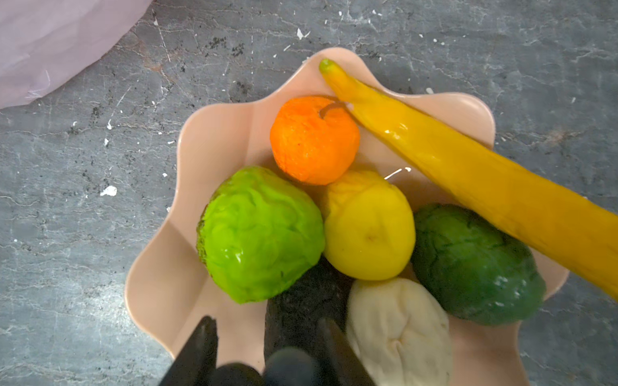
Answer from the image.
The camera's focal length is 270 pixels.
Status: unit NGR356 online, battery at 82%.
<question>Please identify which of the plate at <166, 268> and the spot at <25, 227> is nearest the camera.</question>
<answer>plate</answer>
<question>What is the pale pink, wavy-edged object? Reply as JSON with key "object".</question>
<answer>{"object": "bowl"}</answer>
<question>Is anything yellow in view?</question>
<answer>Yes, there are yellow objects in view.</answer>
<question>Kindly provide the distance between the plate at <166, 268> and the spot at <25, 227>. Give it in cm. Number only.</question>
<answer>14.2</answer>
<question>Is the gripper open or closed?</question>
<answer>It looks open</answer>
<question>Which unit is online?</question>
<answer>Unit NGR356</answer>
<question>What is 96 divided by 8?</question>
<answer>It is 12</answer>
